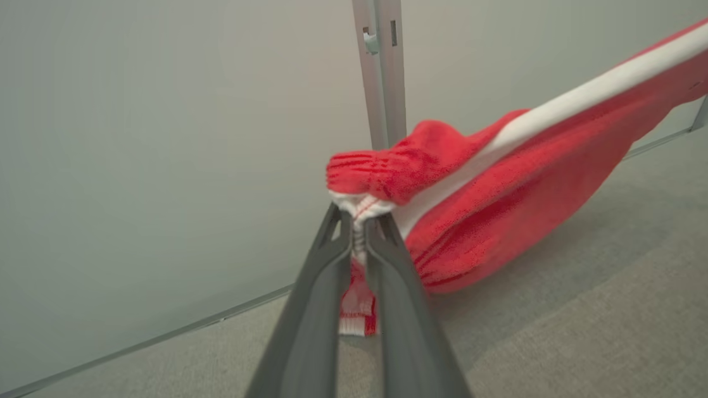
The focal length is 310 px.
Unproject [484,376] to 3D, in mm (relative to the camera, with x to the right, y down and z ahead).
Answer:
(74, 101, 178)

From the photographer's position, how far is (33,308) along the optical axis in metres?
0.464

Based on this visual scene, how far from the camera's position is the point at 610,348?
0.582ft

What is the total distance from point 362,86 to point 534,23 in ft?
0.998

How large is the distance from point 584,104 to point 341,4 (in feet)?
1.135

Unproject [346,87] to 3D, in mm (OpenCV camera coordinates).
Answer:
(-10, -162, 435)

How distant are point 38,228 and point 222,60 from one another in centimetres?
35.1

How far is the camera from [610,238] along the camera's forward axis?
25.0 cm

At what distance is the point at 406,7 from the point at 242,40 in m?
0.222

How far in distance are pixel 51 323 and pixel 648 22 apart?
1183 mm

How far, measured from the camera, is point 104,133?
0.368 metres

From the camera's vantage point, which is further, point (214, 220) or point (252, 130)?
point (214, 220)

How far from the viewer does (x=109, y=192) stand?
410 millimetres

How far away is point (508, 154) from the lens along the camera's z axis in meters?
0.125

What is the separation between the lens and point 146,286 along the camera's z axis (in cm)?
50.9

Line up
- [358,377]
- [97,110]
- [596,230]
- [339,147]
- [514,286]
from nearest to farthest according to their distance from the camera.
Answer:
[358,377] → [514,286] → [596,230] → [97,110] → [339,147]

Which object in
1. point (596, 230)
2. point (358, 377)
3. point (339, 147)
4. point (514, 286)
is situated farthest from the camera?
point (339, 147)

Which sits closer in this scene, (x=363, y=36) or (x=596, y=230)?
(x=596, y=230)

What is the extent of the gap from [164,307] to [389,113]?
0.507m

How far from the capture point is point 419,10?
41.1cm

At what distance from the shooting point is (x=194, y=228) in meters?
0.481

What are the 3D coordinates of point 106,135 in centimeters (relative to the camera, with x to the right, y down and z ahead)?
(-31.0, -7.9, 37.0)
